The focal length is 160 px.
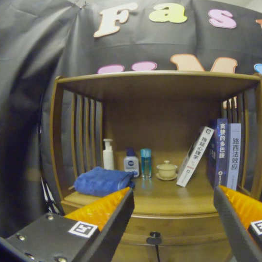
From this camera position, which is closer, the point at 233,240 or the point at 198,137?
the point at 233,240

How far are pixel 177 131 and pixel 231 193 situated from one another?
570 mm

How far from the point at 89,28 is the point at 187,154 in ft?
3.411

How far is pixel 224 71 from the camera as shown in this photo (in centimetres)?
64.2

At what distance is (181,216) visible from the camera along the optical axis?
0.313 metres

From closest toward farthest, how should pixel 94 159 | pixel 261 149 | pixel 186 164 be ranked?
pixel 261 149 < pixel 186 164 < pixel 94 159

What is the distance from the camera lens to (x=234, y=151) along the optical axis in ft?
1.256

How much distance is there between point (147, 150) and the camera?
0.602 metres

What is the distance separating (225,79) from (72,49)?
34.25 inches

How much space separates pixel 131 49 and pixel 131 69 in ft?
0.461

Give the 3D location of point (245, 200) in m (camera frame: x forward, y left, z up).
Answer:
(0.089, -0.085, -0.066)

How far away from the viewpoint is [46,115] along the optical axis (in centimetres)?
76.7

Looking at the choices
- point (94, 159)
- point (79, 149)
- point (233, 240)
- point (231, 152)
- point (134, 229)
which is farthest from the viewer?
point (94, 159)

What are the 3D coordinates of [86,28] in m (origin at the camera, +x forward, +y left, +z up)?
(0.798, 0.357, 0.744)

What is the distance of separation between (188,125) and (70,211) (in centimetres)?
59.4

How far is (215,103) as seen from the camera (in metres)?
0.621

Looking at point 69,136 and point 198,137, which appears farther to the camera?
point 69,136

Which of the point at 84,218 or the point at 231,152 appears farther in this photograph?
the point at 231,152

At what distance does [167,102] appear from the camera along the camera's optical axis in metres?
0.672

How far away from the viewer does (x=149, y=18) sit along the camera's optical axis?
721 mm

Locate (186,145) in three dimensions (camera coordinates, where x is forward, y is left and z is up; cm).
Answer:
(65.2, -23.6, -7.3)

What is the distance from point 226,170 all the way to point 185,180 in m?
0.145

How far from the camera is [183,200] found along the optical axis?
399 mm
